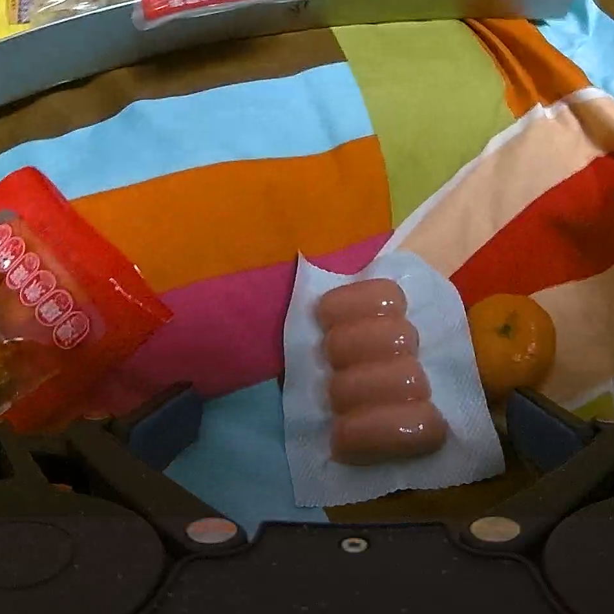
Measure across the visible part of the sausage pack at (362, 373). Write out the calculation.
Real size ≈ 6.1 cm
Opposite edges: (283, 387), (473, 355)
Apparent size = sqrt((473 - 283)^2 + (387 - 355)^2) = 193 px
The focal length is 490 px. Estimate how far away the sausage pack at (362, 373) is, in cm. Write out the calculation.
Distance from the camera = focal length * real size / apparent size = 490 * 6.1 / 193 = 15.5 cm
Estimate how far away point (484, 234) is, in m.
0.203
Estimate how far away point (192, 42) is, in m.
0.187
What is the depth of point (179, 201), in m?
0.162
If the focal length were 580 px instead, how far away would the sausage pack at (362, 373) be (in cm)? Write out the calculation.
Distance from the camera = focal length * real size / apparent size = 580 * 6.1 / 193 = 18.3 cm
